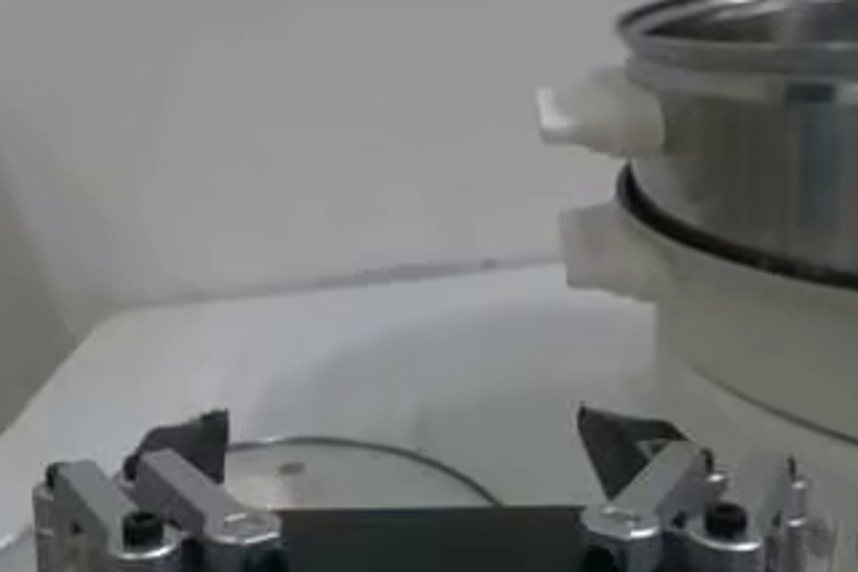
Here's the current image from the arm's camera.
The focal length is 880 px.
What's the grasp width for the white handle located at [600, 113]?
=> 4.5 centimetres.
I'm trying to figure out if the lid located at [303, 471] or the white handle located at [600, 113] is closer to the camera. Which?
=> The white handle.
